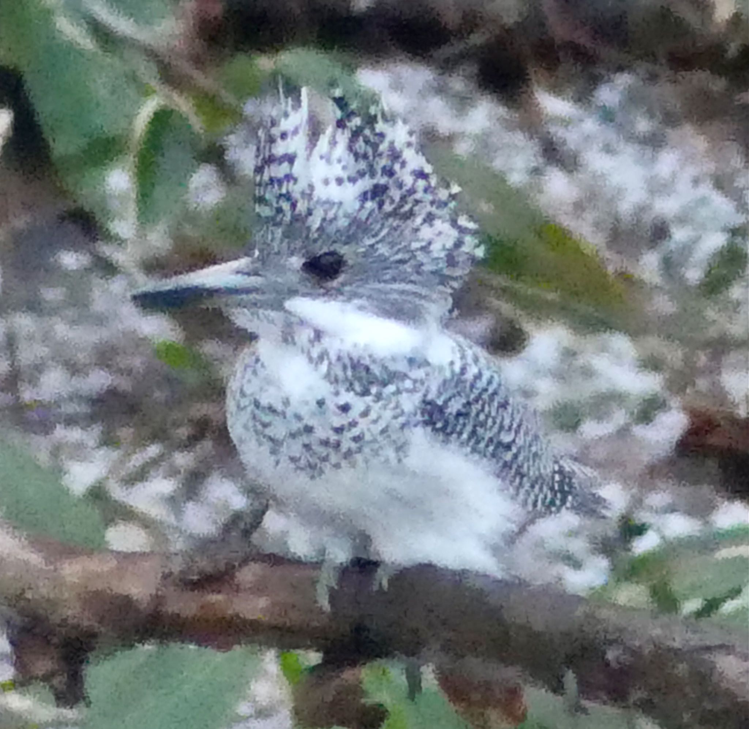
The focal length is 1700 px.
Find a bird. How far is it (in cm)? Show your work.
Pixel: (373, 354)
Opposite edges: (275, 99), (455, 567)
Span in pixels = √((455 − 275)² + (567 − 99)²) = 501 px
Physical span ≈ 23.5 cm
Depth = focal length × physical span ÷ span in pixels = 1700 × 23.5 ÷ 501 = 79.7 cm
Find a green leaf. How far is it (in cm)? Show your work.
Pixel: (537, 252)
Opposite edges: (429, 149), (628, 330)
Span in pixels = √((628 − 429)² + (330 − 149)²) = 269 px
Physical span ≈ 15.9 cm
Depth = focal length × physical span ÷ span in pixels = 1700 × 15.9 ÷ 269 = 100.5 cm
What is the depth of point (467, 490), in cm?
81.2
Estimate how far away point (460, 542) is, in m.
0.827
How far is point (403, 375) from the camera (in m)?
0.801
